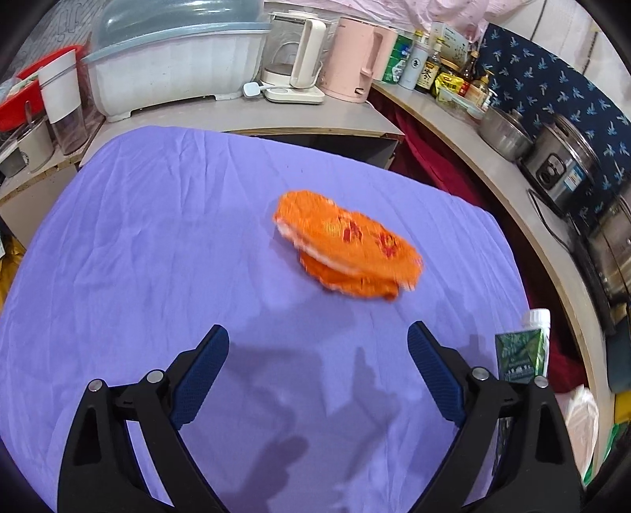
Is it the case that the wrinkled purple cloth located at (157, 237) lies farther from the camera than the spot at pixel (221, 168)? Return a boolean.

false

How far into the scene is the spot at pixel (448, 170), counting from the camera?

Roughly 18.9 inches.

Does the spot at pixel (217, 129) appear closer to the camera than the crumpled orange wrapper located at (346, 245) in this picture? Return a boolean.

false

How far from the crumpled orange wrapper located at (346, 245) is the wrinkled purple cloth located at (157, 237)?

About 6.5 inches.

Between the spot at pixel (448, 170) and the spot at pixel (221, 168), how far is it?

Just about 19.1 inches.

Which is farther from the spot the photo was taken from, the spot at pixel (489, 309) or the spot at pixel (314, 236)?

Probably the spot at pixel (489, 309).

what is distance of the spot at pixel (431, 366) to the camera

Roughly 3.2 inches.

